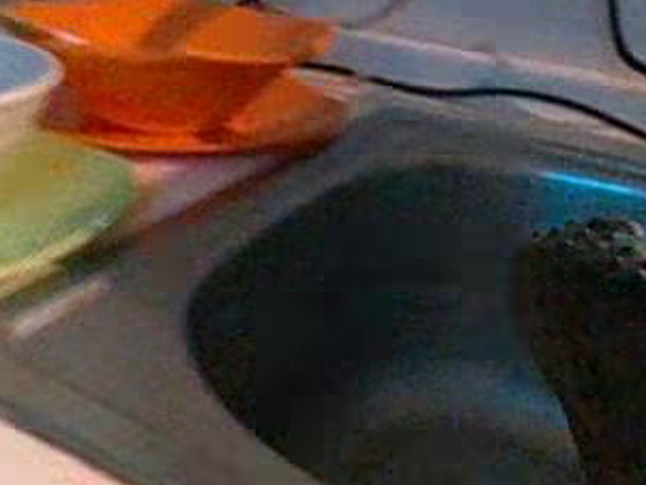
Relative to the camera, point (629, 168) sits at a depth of 0.544 metres.
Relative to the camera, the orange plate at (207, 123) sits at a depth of 0.475 metres.
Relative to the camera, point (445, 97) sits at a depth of 0.629 metres.
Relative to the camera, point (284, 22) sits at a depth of 0.545 metres.
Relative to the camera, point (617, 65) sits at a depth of 0.584 metres.
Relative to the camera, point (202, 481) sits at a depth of 0.226 metres.
